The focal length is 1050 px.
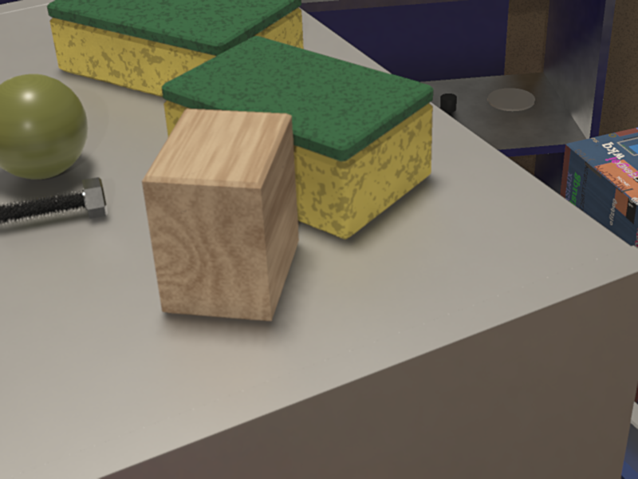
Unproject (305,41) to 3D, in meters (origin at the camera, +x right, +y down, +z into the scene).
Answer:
(-0.007, -0.095, 0.505)

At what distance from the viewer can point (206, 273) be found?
32.1 cm

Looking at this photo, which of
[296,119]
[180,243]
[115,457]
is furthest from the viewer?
[296,119]

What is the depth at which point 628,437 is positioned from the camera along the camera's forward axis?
538 mm

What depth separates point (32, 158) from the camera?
0.386m

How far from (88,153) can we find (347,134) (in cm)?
12.6

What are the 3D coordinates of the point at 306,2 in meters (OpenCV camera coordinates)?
(-0.019, -0.358, 1.593)

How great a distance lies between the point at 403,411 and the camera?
0.321m

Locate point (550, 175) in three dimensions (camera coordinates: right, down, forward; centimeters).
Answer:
(44.6, -12.4, 202.3)

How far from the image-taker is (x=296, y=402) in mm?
297

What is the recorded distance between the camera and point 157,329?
32.8cm

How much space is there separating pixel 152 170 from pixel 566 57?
165.5cm

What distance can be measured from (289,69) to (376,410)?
14.2 centimetres

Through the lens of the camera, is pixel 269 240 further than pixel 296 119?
No

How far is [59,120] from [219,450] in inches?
6.05

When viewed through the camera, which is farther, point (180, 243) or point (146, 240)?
point (146, 240)

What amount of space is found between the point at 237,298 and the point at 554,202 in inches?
5.01

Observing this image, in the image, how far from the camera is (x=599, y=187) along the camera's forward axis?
625 millimetres

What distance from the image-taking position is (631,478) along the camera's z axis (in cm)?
53.8

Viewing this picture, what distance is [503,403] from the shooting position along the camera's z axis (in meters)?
0.343

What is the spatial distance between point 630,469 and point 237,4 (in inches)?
12.10

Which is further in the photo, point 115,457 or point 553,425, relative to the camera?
point 553,425

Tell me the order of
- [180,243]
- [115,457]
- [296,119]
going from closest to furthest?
1. [115,457]
2. [180,243]
3. [296,119]
